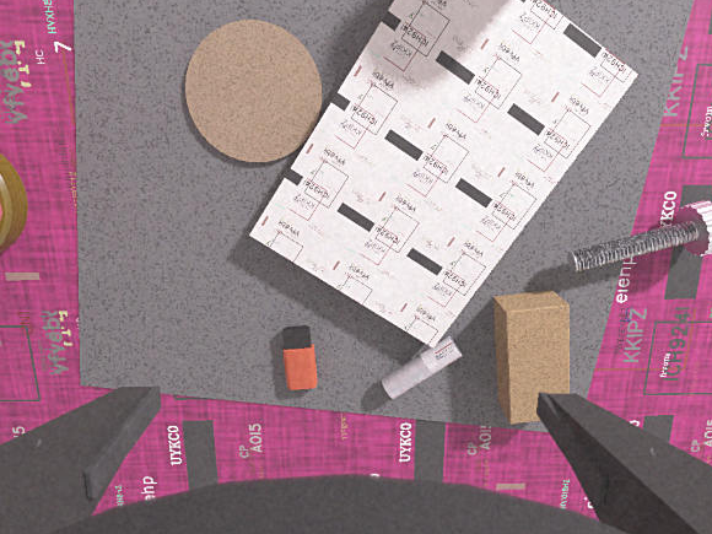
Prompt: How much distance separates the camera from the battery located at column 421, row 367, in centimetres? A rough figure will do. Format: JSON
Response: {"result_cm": 40}

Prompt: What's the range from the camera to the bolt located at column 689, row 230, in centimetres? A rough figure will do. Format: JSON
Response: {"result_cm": 36}

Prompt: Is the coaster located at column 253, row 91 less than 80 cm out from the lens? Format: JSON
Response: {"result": true}

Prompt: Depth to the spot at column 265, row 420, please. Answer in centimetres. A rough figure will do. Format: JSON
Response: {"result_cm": 43}

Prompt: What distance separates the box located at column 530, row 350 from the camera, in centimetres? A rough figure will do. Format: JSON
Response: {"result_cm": 38}

